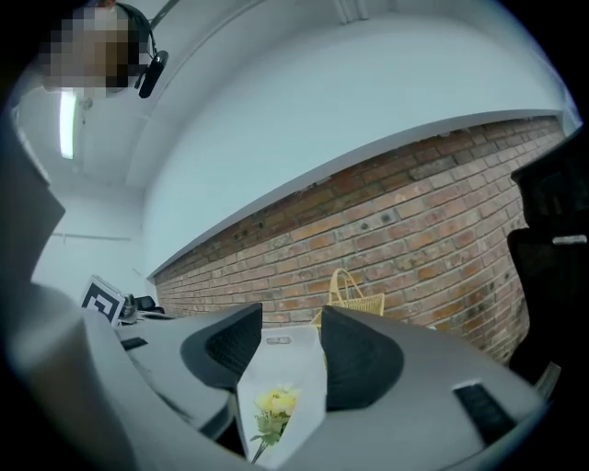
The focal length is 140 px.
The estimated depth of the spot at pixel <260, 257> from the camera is 672 mm.
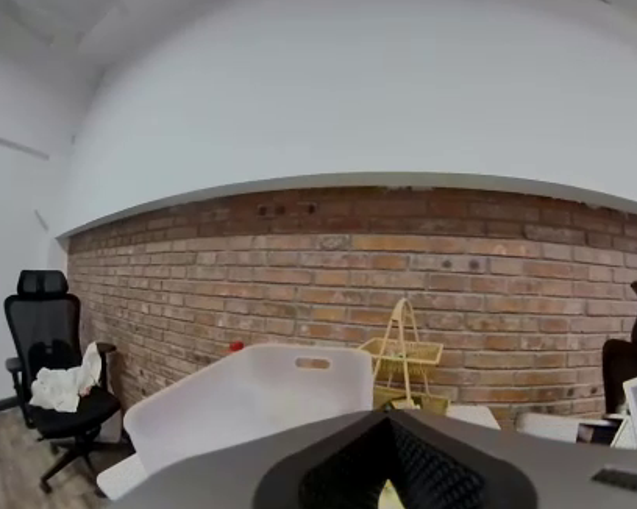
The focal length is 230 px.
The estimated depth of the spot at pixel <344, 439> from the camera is 69 mm.
